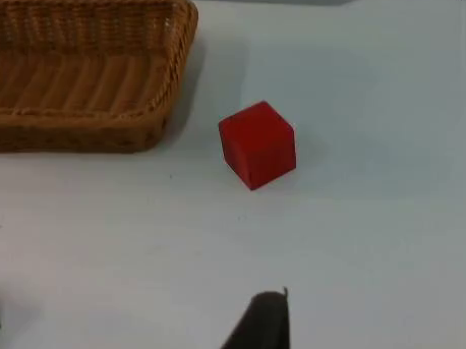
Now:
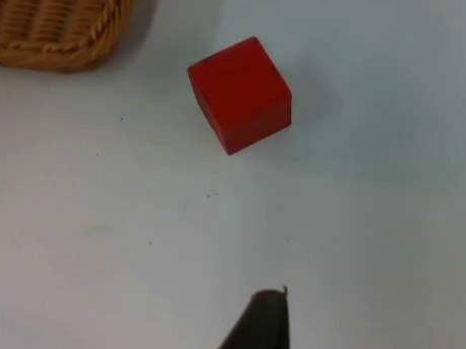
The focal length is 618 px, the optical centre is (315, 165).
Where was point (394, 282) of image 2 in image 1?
[388, 259]
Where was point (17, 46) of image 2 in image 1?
[100, 115]
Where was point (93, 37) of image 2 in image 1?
[153, 105]
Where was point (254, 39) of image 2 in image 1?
[264, 102]
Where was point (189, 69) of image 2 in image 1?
[219, 124]
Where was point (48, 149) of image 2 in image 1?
[114, 198]
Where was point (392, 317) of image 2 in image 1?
[390, 282]
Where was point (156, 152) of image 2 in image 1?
[196, 193]
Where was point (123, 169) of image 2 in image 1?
[172, 206]
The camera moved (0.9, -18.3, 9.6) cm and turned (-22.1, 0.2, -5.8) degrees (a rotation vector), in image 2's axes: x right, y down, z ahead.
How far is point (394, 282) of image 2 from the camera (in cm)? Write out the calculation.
In image 1: (388, 259)
Lens distortion: small
With the camera's turn undone = (388, 259) rotated by (22.1, -0.2, 5.8) degrees = (389, 25)
Disparity in y = 25 - 282 = -257 px
Pixels from centre = 25 - 165 = -140 px
Depth = (focal length * move down - pixels from centre * move ahead) / disparity = (618 * (-18.3) - (-140) * 9.6) / (-257) = (-11309.4 - (-1344)) / (-257) = -9965.4 / (-257) = 38.8 cm
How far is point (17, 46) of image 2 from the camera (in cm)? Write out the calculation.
In image 1: (100, 115)
Lens distortion: small
With the camera's turn undone = (100, 115) rotated by (22.1, -0.2, 5.8) degrees = (91, -172)
Disparity in y = -172 - 46 = -218 px
Pixels from centre = -172 - 165 = -337 px
Depth = (focal length * move down - pixels from centre * move ahead) / disparity = (618 * (-18.3) - (-337) * 9.6) / (-218) = (-11309.4 - (-3235.2)) / (-218) = -8074.2 / (-218) = 37.0 cm
